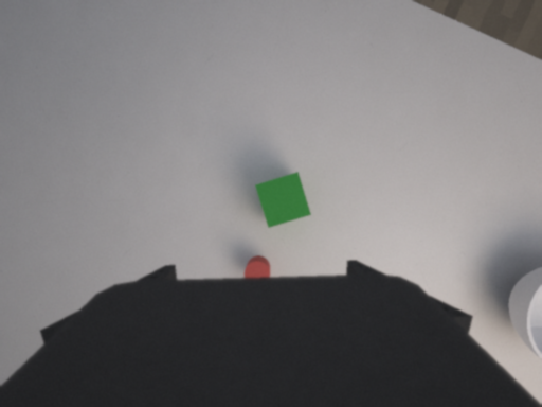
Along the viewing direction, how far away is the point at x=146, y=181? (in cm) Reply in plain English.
Around 26.5 cm.
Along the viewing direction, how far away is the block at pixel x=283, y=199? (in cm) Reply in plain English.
Around 22.4 cm.
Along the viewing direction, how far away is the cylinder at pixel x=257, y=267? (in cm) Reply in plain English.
Around 24.4 cm.
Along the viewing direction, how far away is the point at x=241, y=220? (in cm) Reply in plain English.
Around 26.6 cm.
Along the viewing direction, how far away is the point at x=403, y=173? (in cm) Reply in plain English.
Around 26.2 cm.
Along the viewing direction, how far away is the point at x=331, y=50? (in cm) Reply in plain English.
Around 25.8 cm.
